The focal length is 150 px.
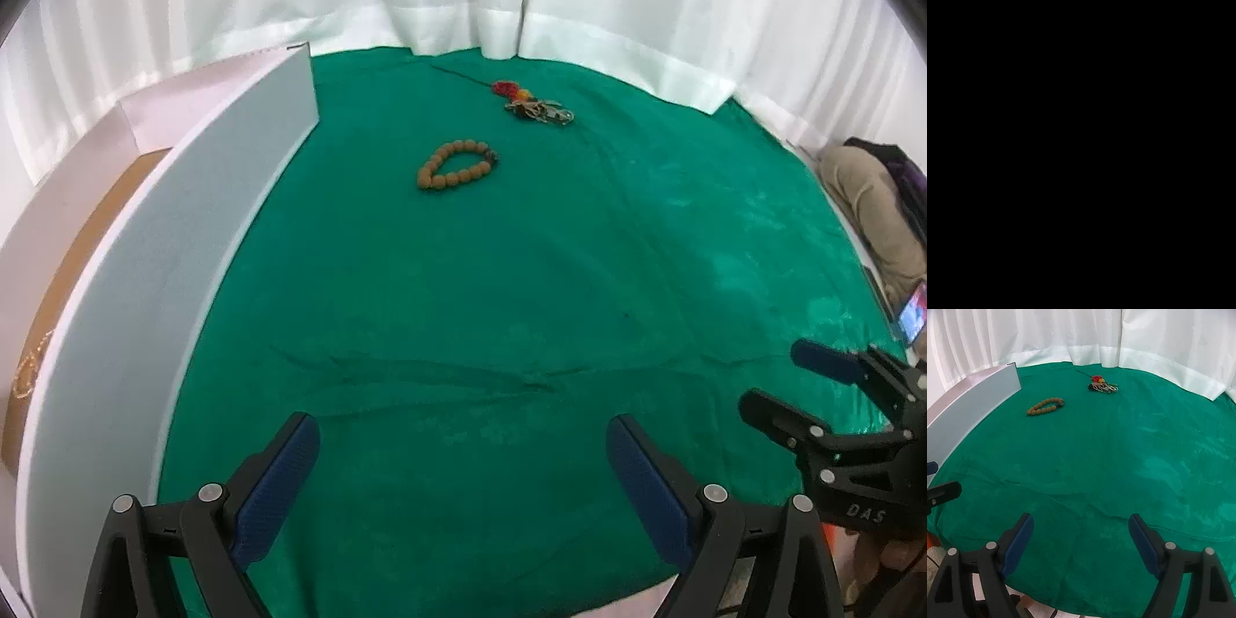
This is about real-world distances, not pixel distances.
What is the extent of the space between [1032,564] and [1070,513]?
7.8 centimetres

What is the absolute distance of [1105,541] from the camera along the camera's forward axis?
5.87 inches

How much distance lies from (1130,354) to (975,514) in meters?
0.662

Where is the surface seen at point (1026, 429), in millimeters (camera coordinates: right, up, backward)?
(-109, 68, -276)

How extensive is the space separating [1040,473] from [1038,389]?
0.308 m

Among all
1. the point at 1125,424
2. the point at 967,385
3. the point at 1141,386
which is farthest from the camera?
the point at 967,385

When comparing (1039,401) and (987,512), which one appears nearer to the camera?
(987,512)

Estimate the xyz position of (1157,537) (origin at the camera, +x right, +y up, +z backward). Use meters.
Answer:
(0.046, -0.044, -0.074)

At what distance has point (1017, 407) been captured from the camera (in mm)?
338

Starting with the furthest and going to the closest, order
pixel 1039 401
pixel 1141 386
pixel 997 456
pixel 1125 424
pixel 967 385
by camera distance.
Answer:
pixel 967 385, pixel 1141 386, pixel 1039 401, pixel 1125 424, pixel 997 456

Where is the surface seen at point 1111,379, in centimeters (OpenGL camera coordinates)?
(9.6, 27.0, -41.3)

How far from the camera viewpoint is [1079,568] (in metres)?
0.131

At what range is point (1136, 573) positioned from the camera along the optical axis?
0.402 feet

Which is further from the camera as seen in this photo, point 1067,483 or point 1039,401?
point 1039,401

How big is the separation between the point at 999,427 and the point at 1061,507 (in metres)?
0.236

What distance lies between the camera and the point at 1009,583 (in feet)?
0.381

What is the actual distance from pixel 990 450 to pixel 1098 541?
0.247 m

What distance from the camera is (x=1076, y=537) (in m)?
0.153

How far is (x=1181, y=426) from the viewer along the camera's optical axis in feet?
0.877

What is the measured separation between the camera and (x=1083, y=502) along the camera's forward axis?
17.9cm

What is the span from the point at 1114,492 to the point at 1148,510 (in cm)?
5.1

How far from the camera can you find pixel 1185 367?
1.167 ft

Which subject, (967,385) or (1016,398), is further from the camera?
(967,385)
